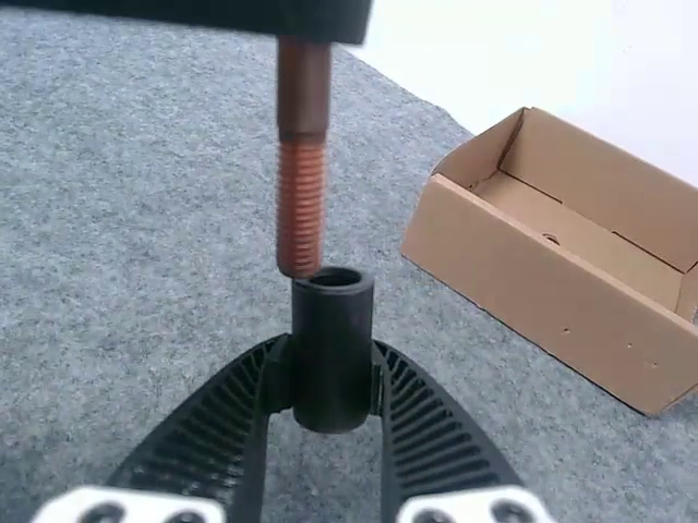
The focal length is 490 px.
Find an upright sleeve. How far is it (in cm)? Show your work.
Pixel: (331, 349)
Edge pixels: (332, 266), (332, 433)
Size in pixels = 433 - 266 = 167 px
Actual size ≈ 4.2 cm
Distance = focal length * actual size / size in pixels = 490 * 4.2 / 167 = 12.3 cm
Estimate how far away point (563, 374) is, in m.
0.305
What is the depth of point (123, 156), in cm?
34.5
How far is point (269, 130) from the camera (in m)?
0.416
